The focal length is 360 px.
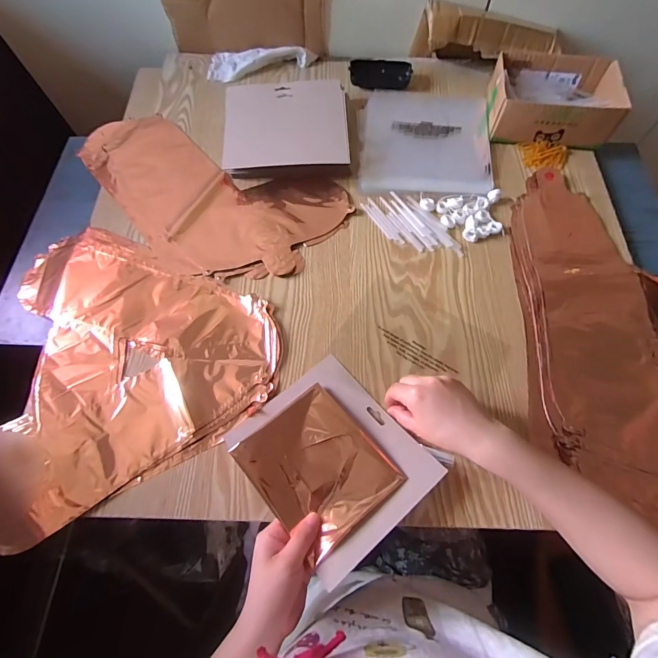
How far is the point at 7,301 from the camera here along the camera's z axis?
53.3 cm

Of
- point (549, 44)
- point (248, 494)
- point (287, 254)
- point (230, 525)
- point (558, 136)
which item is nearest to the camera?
point (248, 494)

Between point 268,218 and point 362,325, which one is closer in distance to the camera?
point 362,325

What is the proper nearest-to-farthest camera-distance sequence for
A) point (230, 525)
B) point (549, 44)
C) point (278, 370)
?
point (278, 370), point (549, 44), point (230, 525)

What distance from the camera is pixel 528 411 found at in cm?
43.9

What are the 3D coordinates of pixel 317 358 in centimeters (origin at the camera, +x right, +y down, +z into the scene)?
(-1.5, 3.9, 47.0)

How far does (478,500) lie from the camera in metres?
0.40

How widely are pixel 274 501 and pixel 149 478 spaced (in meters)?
0.15

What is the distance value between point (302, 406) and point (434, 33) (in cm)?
67.0

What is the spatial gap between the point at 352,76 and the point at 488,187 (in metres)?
0.33

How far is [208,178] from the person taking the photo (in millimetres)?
591

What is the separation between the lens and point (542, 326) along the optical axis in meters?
0.48

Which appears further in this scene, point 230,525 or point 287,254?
point 230,525

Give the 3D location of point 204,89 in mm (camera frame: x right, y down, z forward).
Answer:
(-233, -449, 677)

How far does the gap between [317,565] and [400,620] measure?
105 mm

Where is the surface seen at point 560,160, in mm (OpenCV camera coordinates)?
(379, -276, 591)

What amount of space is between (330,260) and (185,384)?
0.26 m

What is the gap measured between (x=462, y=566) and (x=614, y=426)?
0.27 metres

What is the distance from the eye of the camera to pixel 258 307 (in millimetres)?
488

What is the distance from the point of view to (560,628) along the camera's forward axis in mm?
631

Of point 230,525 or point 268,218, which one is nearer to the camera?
point 268,218

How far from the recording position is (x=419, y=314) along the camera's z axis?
0.49 meters

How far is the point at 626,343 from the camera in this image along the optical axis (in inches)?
18.45
